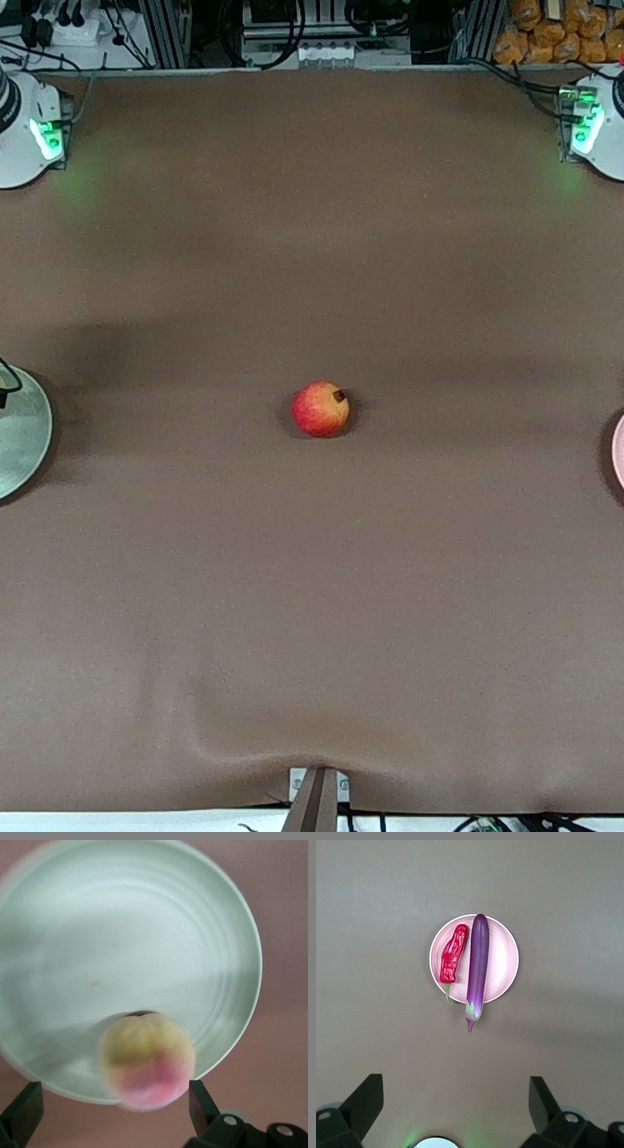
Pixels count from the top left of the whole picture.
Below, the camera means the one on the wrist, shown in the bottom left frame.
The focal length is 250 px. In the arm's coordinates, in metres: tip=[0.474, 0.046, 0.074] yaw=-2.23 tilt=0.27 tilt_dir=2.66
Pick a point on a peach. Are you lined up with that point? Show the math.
Peach: pixel (146, 1061)
Spot straight below the gripper: (115, 1060)
Gap right in the image: about 0.023 m
Gap up in the image: about 0.001 m
Image right, in the arm's axes = (cos(yaw), sin(yaw)) = (cos(-2.23), sin(-2.23)) = (-0.612, -0.790)
Image up, in the arm's axes = (-sin(yaw), cos(yaw)) = (0.790, -0.612)
Move = gap right * image right + gap up * image up = 0.023 * (-0.612, -0.790) + 0.001 * (0.790, -0.612) = (-0.013, -0.019) m
Goal = tip + move = (0.474, 0.046) + (-0.013, -0.019) = (0.461, 0.027) m
Distance to move = sqrt((-0.013)^2 + (-0.019)^2) = 0.023 m
Lined up (within 0.02 m)? 0.023 >= 0.02, so no
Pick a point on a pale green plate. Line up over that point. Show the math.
Pale green plate: pixel (86, 937)
Spot straight below the gripper: (115, 1060)
Gap right in the image: about -0.021 m
Gap up in the image: about 0.085 m
Image right, in the arm's axes = (cos(yaw), sin(yaw)) = (cos(-2.23), sin(-2.23)) = (-0.612, -0.790)
Image up, in the arm's axes = (-sin(yaw), cos(yaw)) = (0.790, -0.612)
Move = gap right * image right + gap up * image up = -0.021 * (-0.612, -0.790) + 0.085 * (0.790, -0.612) = (0.080, -0.035) m
Goal = tip + move = (0.474, 0.046) + (0.080, -0.035) = (0.554, 0.011) m
Distance to move = sqrt(0.080^2 + (-0.035)^2) = 0.087 m
Lined up before moving (within 0.02 m)? 0.087 >= 0.02, so no
